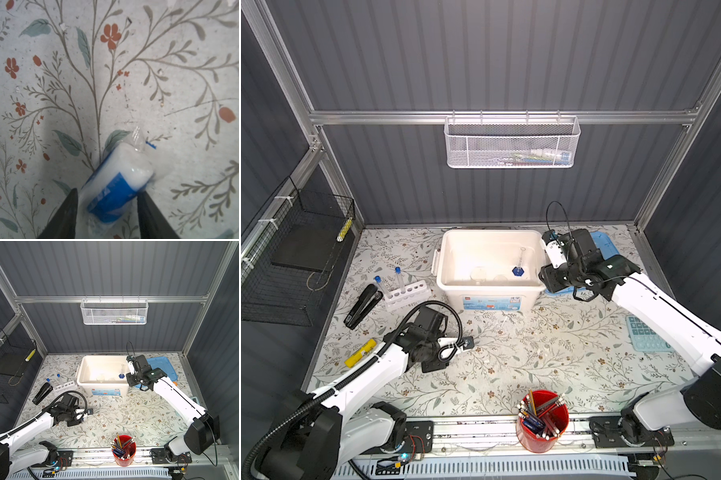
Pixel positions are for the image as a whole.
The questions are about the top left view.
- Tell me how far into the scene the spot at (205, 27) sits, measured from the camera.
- roughly 8.7 centimeters
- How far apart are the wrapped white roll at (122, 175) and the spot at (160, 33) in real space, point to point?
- roughly 9.0 centimeters
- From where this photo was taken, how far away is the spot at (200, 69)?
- roughly 9.1 centimeters
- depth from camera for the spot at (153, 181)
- roughly 11.0 centimeters
